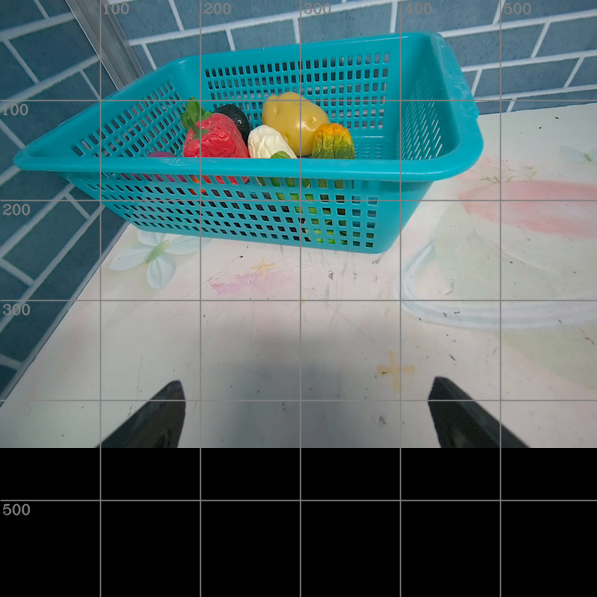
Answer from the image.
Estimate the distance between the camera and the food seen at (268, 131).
0.309 m
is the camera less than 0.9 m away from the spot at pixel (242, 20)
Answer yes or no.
yes
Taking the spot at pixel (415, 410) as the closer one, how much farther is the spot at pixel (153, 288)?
0.099 m
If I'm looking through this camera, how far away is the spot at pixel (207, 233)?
0.263 m
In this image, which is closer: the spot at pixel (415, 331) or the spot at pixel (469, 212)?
the spot at pixel (415, 331)
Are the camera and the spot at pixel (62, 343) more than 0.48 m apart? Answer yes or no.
no
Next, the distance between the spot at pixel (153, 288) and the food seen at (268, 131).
0.200 m
